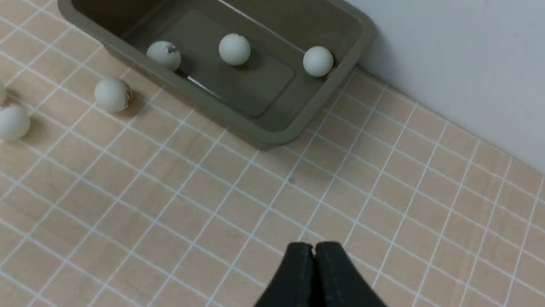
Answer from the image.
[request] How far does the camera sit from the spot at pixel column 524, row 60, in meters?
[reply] About 0.486 m.
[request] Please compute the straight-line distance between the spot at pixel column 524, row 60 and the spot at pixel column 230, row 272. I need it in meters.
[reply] My estimate is 0.390 m.
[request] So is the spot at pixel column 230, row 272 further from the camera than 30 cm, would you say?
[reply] Yes
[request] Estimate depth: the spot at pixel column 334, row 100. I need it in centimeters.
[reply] About 60.6 cm from the camera.
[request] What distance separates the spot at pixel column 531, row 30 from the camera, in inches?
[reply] About 18.0 in from the camera.
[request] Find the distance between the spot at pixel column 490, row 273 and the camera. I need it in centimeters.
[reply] Approximately 52.5 cm.
